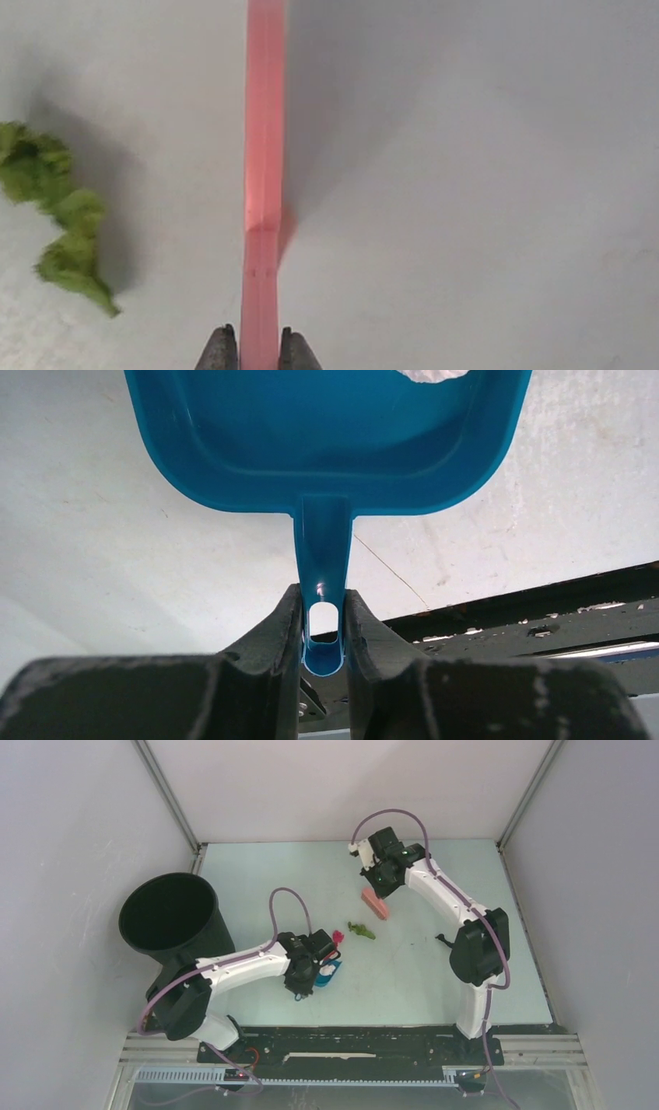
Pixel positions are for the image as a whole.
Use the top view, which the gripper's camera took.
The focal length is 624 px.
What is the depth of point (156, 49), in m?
0.255
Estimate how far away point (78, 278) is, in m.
0.273
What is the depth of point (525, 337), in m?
0.327
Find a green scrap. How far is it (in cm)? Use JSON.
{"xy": [49, 206], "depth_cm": 26.5}
